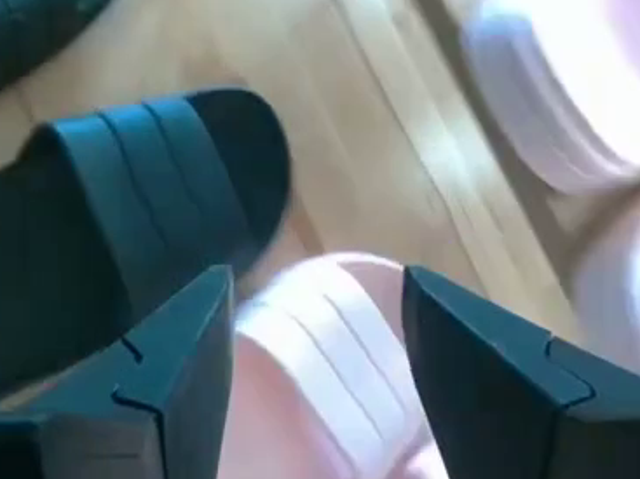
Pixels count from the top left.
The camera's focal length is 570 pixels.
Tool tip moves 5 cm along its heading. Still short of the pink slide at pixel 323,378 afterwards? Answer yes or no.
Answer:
yes
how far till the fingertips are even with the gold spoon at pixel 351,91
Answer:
not found
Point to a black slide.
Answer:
2,274
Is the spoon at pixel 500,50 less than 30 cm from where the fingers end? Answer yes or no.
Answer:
not found
